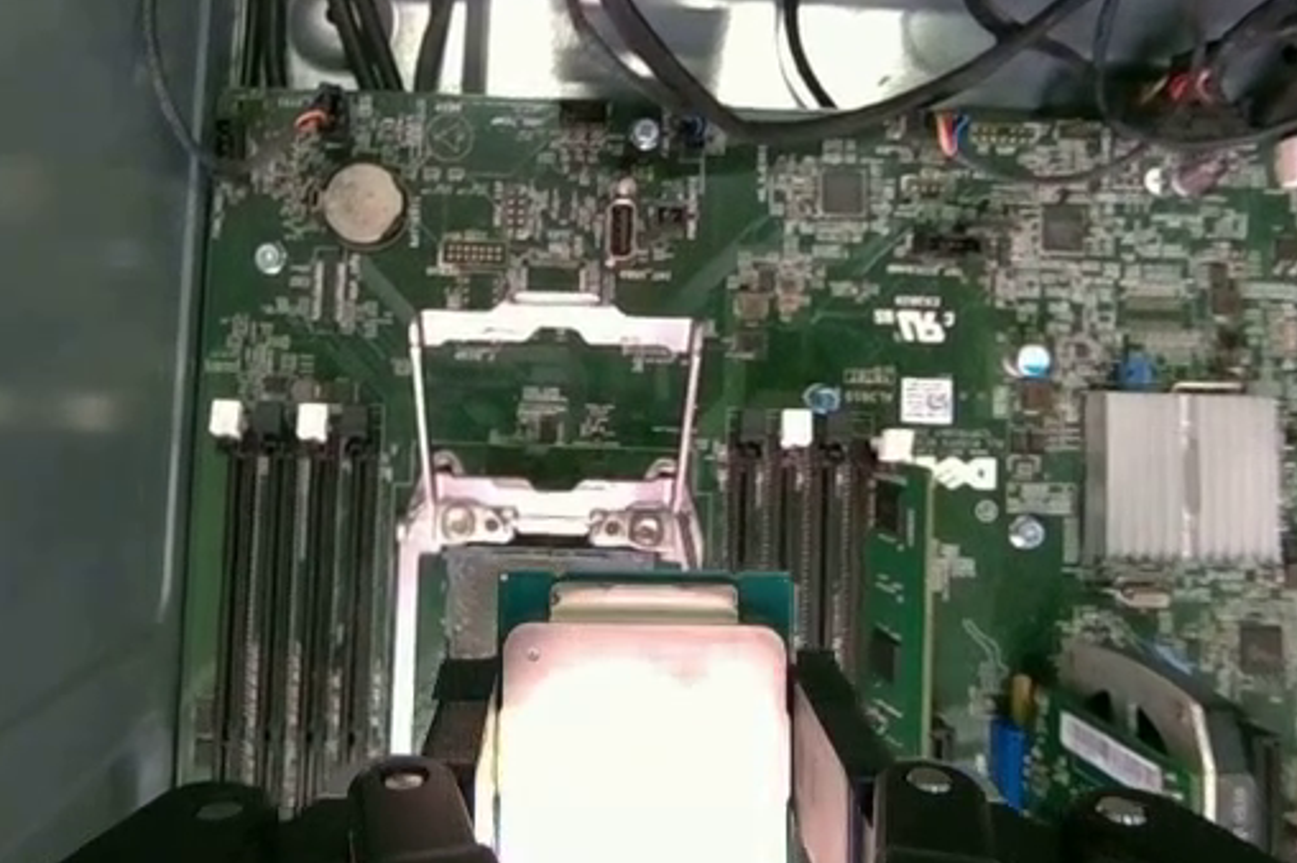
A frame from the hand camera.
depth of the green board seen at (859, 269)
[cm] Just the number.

26.1

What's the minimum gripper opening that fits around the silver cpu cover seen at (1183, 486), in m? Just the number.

0.048

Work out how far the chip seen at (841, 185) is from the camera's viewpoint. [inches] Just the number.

10.3

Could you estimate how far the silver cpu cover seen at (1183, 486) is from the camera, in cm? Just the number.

24.9

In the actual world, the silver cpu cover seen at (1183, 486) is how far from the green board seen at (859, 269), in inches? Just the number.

3.8

